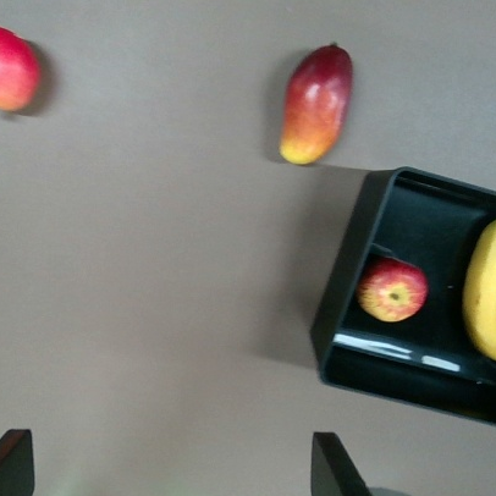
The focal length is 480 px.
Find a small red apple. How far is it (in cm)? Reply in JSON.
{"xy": [391, 291], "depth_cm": 52.2}
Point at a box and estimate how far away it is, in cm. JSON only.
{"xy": [419, 218], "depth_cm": 56.6}
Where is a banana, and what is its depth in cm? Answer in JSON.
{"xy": [489, 266], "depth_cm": 54.4}
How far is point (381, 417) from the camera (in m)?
0.646
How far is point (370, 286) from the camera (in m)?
0.526
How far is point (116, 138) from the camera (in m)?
0.544
